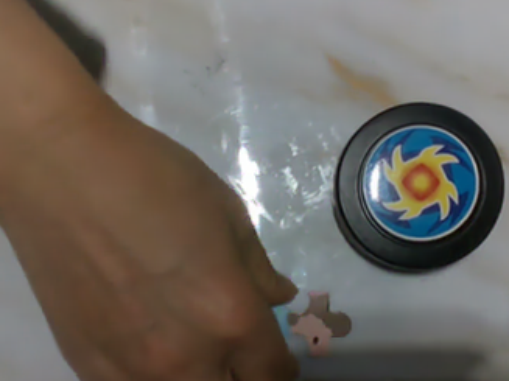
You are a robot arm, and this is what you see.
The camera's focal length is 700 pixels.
I need the width of the black round disc @ (419, 176). [m] Format: JSON
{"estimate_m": 0.072}
Quick one: depth of the black round disc @ (419, 176) (m)? Format: JSON
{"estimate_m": 0.305}
